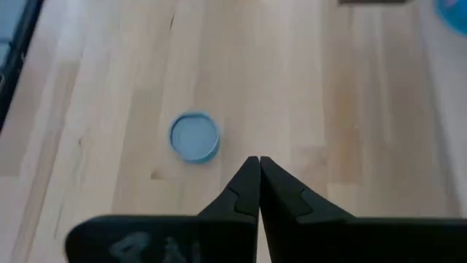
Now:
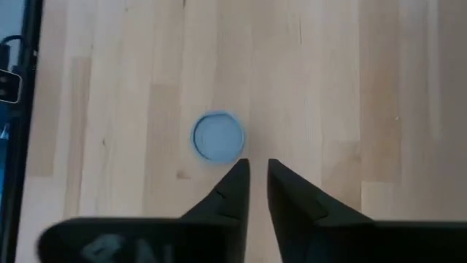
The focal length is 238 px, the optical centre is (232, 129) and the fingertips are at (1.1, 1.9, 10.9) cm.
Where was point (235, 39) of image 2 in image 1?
[214, 55]
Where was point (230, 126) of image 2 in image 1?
[206, 127]
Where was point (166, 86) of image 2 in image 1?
[147, 91]
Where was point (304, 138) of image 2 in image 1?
[274, 143]
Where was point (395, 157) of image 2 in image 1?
[357, 161]
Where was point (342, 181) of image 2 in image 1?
[311, 183]
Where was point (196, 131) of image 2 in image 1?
[173, 130]
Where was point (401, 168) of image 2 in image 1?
[363, 171]
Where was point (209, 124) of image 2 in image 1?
[185, 124]
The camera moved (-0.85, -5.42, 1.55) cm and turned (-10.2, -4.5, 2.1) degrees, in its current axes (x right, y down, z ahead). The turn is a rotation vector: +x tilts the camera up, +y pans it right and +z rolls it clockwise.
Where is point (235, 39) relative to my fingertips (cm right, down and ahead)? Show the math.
In image 1: (214, 55)
Lens distortion: small
Without the rotation = (214, 55) rotated by (10.2, 4.5, -2.1) degrees = (228, 6)
Parallax in y = 6 − 39 = -33 px
Pixels from centre = 6 − 129 = -123 px
Depth = (focal length × move down − pixels from centre × move ahead) ÷ parallax = (238 × (-5.42) − (-123) × 1.55) ÷ (-33) = (-1289.96 − (-190.65)) ÷ (-33) = -1099.31 ÷ (-33) = 33.3 cm
Right of the camera = (x − centre x) × depth ÷ focal length = (235 − 232) × 33.3 ÷ 238 = 0.4 cm
Down from the camera = (y − centre y) × depth ÷ focal length = (39 − 129) × 33.3 ÷ 238 = -12.6 cm
From the fingertips = (right, down, depth) − fingertips = (0.4, -12.6, 33.3) − (1.1, 1.9, 10.9) = (-0.7, -14.5, 22.4) cm
If I closed now, would that point be between the fingertips? no
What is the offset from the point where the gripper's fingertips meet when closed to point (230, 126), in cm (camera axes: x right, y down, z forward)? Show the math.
In image 1: (206, 127)
Lens distortion: small
Without the rotation = (206, 127) rotated by (10.2, 4.5, -2.1) degrees = (224, 85)
Parallax in y = 85 − 126 = -41 px
Pixels from centre = 85 − 129 = -44 px
Depth = (focal length × move down − pixels from centre × move ahead) ÷ parallax = (238 × (-5.42) − (-44) × 1.55) ÷ (-41) = (-1289.96 − (-68.2)) ÷ (-41) = -1221.76 ÷ (-41) = 29.8 cm
Right of the camera = (x − centre x) × depth ÷ focal length = (230 − 232) × 29.8 ÷ 238 = -0.3 cm
Down from the camera = (y − centre y) × depth ÷ focal length = (126 − 129) × 29.8 ÷ 238 = -0.4 cm
From the fingertips = (right, down, depth) − fingertips = (-0.3, -0.4, 29.8) − (1.1, 1.9, 10.9) = (-1.4, -2.3, 18.9) cm
If I closed now, would that point be between the fingertips? no
